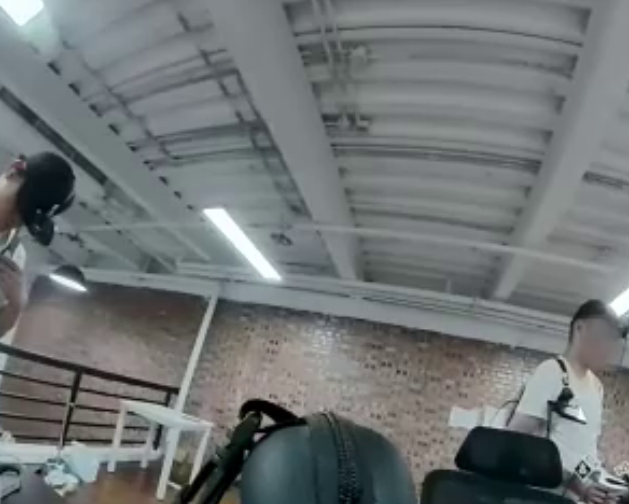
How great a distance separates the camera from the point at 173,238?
430.4 centimetres

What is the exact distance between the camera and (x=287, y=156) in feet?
7.042

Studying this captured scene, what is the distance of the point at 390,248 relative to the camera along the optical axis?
3.506 metres

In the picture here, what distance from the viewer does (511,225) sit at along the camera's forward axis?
2.552 m

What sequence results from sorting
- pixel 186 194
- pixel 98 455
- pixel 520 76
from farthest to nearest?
pixel 186 194, pixel 98 455, pixel 520 76

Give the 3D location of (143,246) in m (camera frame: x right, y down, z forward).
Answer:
(-2.546, -0.171, 4.660)

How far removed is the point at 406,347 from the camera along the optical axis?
3.550 m

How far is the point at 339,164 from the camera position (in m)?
2.645

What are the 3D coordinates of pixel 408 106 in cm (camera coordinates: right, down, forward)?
(56.2, -92.1, 199.5)

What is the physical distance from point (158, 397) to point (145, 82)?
12.051 ft

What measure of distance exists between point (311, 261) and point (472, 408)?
103.99 inches

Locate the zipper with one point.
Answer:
(341, 453)

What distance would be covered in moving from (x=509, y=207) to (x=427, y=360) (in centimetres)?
191.4

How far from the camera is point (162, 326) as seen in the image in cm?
453.0

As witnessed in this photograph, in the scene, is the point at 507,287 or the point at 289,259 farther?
the point at 289,259

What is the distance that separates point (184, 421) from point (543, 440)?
9.824 feet

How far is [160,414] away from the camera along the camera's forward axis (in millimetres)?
2707

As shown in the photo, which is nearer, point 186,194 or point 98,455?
point 98,455
